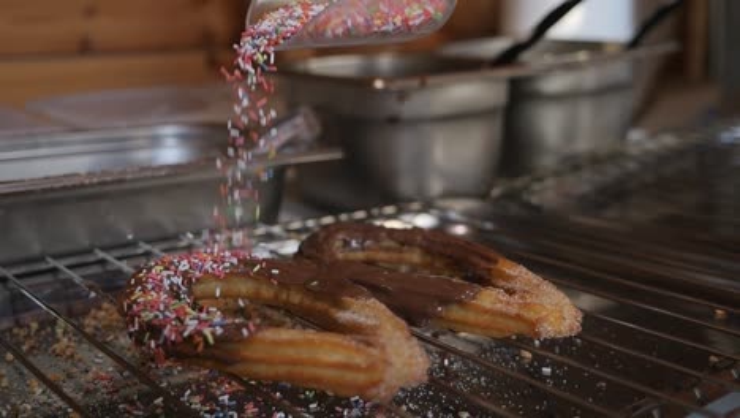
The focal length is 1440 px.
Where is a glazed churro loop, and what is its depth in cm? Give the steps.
Position in the image: (263, 342)
Edge pixels: (127, 292), (427, 361)
Apparent span = sqrt((427 - 127)**2 + (361 - 292)**2) = 308 px
True span ~ 12.5 cm
Distance = focal length * true span / apparent span = 1440 * 12.5 / 308 = 58.4 cm
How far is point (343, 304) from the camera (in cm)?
60.1
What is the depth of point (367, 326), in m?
0.586
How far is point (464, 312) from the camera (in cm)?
61.8
